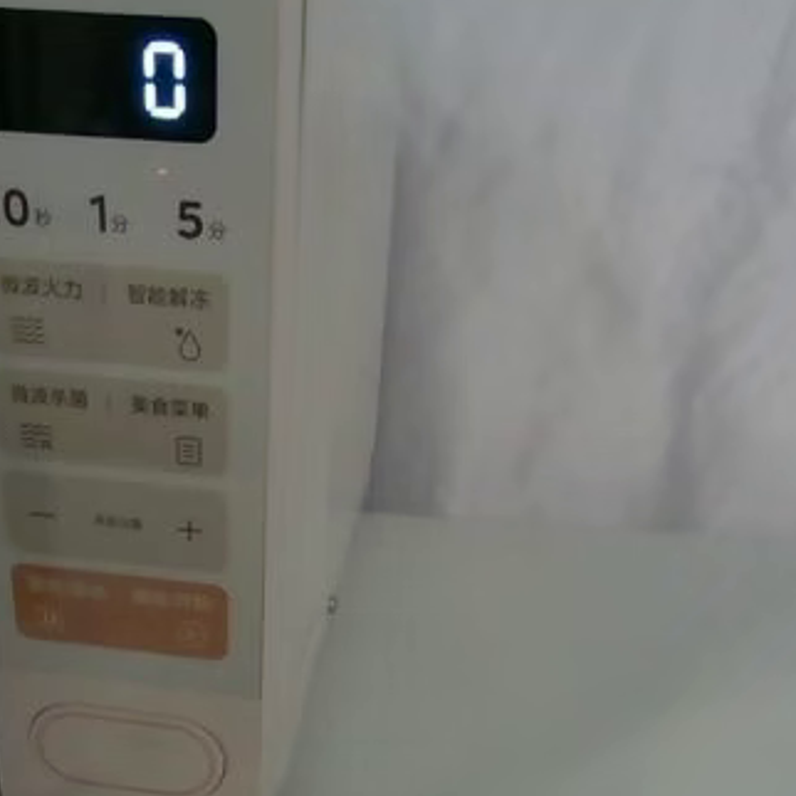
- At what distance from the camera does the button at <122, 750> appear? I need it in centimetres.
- 27.9 centimetres
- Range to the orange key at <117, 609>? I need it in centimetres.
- 25.8 centimetres
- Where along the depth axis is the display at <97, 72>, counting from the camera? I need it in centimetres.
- 20.3 centimetres
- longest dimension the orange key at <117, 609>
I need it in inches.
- 2.3 inches
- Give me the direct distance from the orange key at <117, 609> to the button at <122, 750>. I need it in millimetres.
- 47 millimetres
